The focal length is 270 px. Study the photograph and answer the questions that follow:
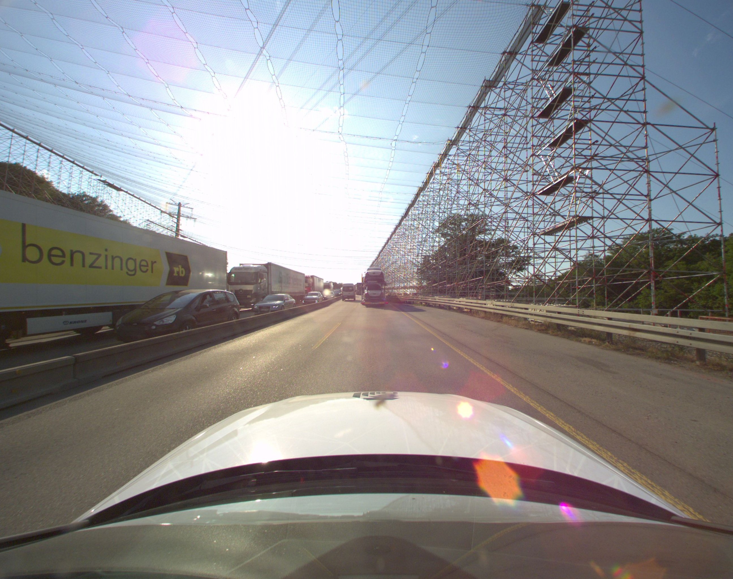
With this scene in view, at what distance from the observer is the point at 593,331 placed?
325 inches

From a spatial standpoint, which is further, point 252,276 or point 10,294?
point 252,276

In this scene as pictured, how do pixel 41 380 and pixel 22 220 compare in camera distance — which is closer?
pixel 41 380

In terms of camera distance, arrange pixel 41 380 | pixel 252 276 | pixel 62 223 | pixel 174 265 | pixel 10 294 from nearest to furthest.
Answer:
pixel 41 380
pixel 10 294
pixel 62 223
pixel 174 265
pixel 252 276

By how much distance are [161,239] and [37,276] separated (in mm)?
4623

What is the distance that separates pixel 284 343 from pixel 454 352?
4744 millimetres

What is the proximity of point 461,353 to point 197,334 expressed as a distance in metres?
7.16

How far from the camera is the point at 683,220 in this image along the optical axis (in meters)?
11.0

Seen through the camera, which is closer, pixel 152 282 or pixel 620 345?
pixel 620 345

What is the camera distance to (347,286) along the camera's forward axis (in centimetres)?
4009

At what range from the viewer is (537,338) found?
8.31m

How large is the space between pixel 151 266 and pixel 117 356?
696 centimetres

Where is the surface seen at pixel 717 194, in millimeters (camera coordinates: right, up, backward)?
(14135, 3788, -11226)

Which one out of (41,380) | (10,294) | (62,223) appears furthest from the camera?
(62,223)

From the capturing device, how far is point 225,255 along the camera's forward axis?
639 inches

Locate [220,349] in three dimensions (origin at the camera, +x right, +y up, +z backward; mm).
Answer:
(-4103, -1635, -7423)

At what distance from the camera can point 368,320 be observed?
13986mm

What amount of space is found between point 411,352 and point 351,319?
28.0 feet

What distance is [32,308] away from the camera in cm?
704

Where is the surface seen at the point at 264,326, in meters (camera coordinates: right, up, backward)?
(-4.83, -1.69, -12.32)

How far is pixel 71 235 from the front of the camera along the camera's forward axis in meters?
7.97

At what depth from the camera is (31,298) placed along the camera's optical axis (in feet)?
23.0

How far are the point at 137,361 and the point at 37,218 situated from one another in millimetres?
5284
